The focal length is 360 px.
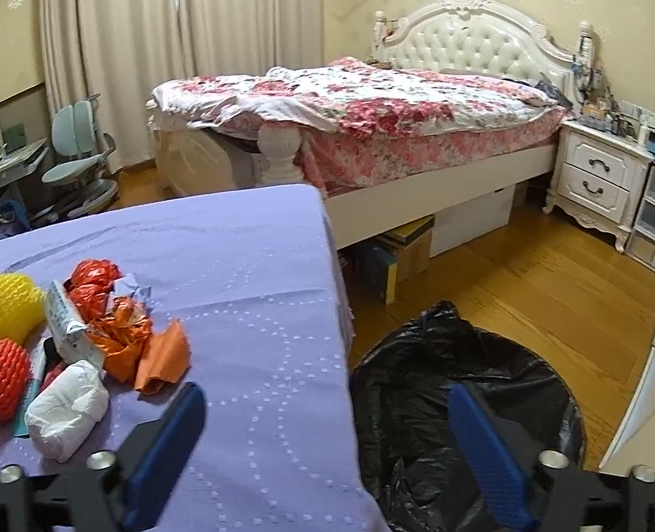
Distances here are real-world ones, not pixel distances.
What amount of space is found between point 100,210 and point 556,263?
8.743ft

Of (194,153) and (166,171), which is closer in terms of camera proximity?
(194,153)

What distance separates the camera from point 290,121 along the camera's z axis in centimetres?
68.1

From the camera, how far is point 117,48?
2033 mm

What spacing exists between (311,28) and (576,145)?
8.527ft

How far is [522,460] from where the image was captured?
0.07 m

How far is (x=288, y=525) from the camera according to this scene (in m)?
0.14

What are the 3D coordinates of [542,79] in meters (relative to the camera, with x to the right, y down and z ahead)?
(1.275, -1.148, 1.650)

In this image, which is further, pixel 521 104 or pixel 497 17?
pixel 497 17

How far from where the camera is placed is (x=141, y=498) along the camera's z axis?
5.8 centimetres

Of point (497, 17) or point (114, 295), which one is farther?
point (497, 17)

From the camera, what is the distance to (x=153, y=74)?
7.596 ft

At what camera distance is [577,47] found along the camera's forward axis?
1.43 m

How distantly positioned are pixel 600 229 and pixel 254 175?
1.71 meters

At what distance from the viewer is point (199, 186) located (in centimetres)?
146.0

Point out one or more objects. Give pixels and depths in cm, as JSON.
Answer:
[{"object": "black-lined bin", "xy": [413, 432], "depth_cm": 38.8}, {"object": "white nightstand", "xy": [601, 175], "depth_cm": 137.3}, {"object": "bed", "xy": [386, 117], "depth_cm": 85.9}]

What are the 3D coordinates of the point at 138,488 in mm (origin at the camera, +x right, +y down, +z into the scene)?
(-41, 48, 59)

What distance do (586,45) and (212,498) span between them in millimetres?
2435
